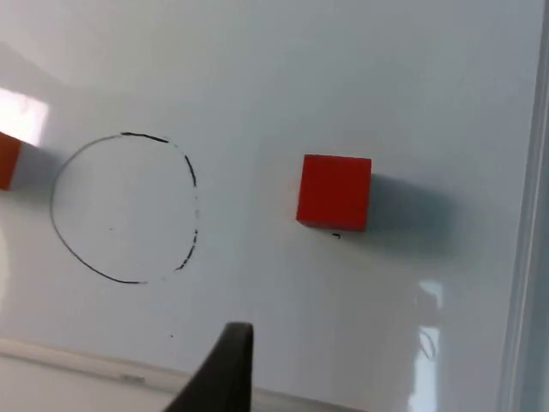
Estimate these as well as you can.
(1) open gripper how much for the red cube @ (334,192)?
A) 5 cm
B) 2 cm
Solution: A) 5 cm
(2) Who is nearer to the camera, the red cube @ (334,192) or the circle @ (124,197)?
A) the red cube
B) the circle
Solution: A) the red cube
